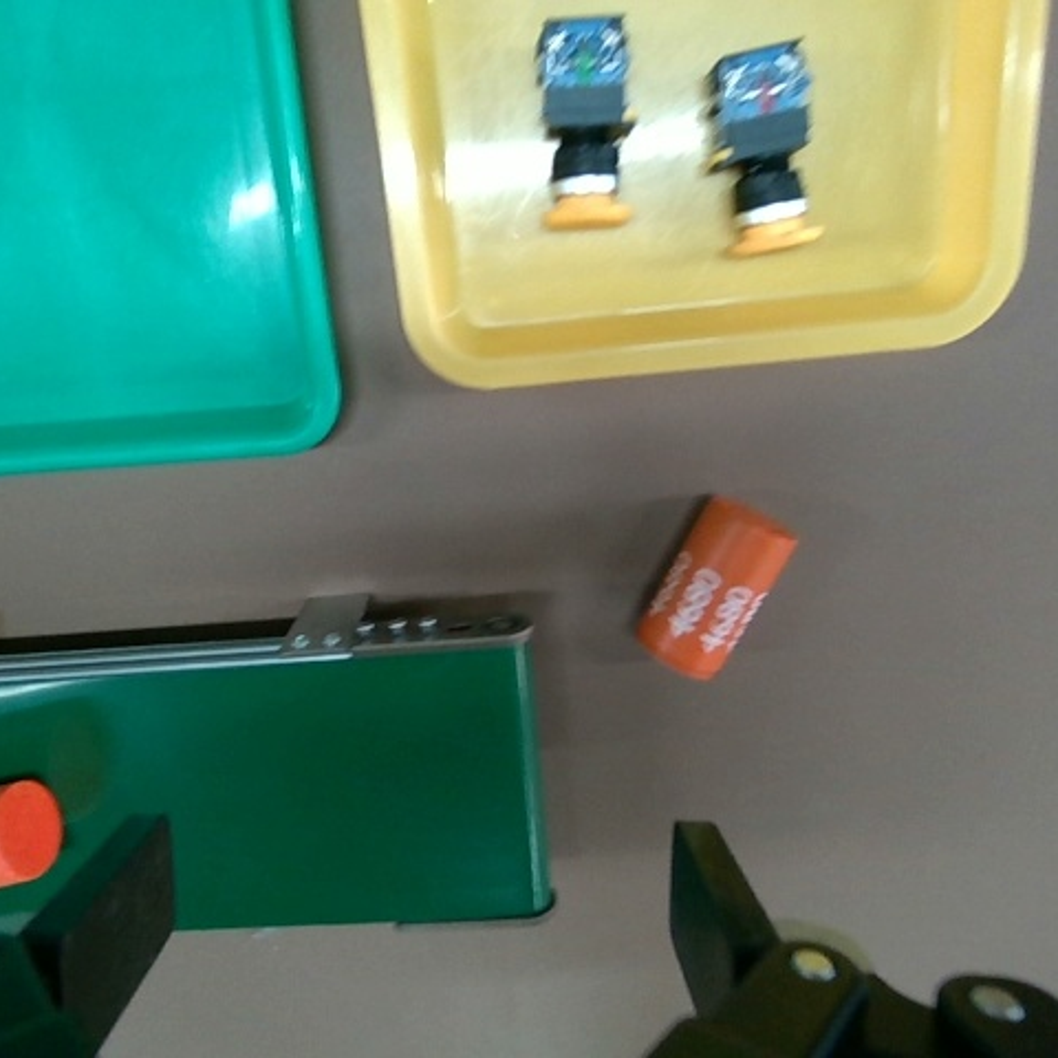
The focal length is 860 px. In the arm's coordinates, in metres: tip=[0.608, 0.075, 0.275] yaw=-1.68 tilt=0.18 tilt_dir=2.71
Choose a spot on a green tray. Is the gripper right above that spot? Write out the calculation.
Green tray: at (47, 230)
Going straight down, the gripper lands at: (489, 496)
Offset right in the image ≈ -0.206 m
Offset up in the image ≈ 0.131 m
Image right, in the arm's axes = (cos(yaw), sin(yaw)) = (cos(-1.68), sin(-1.68)) = (-0.109, -0.994)
Image up, in the arm's axes = (-sin(yaw), cos(yaw)) = (0.994, -0.109)
Move = offset right · image right + offset up · image up = -0.206 · (-0.109, -0.994) + 0.131 · (0.994, -0.109) = (0.153, 0.190) m
Target = tip + move = (0.608, 0.075) + (0.153, 0.190) = (0.761, 0.265) m
Length of the move = √(0.153² + 0.190²) = 0.244 m
Lined up (within 0.02 m)? 0.244 ≥ 0.02, so no
